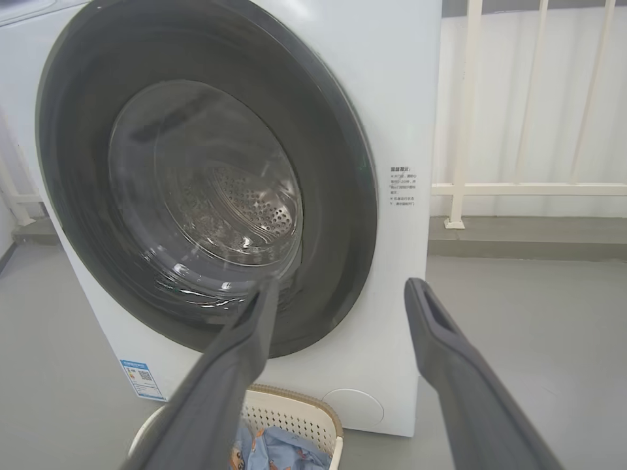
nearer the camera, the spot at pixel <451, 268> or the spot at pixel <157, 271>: the spot at pixel <157, 271>
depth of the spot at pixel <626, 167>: 42 inches
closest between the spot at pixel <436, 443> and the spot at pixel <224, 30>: the spot at pixel <224, 30>
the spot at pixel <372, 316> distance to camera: 18 inches
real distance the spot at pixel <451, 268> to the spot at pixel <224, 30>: 41 inches
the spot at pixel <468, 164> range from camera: 49 inches
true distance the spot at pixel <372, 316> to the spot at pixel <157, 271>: 14 inches
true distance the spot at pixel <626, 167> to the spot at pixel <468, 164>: 21 inches
